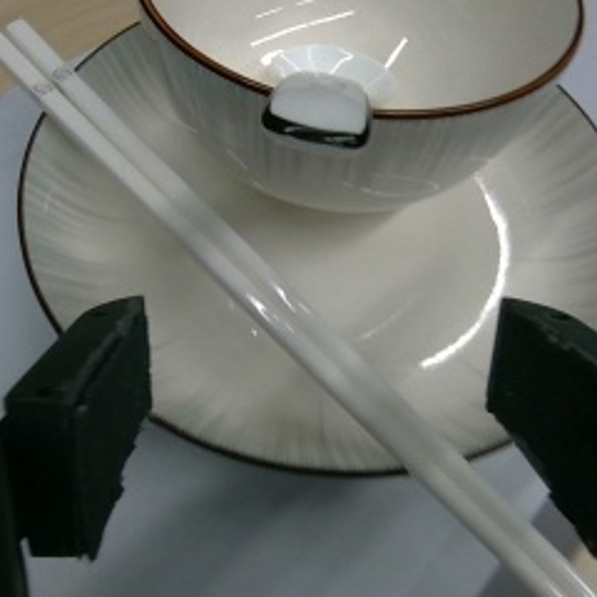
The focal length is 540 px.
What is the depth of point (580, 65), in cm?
24.5
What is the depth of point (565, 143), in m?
0.183
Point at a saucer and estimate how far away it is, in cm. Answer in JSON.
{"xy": [406, 272], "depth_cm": 18.0}
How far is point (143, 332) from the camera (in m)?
0.092
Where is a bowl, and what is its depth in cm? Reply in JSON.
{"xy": [356, 100], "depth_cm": 9.3}
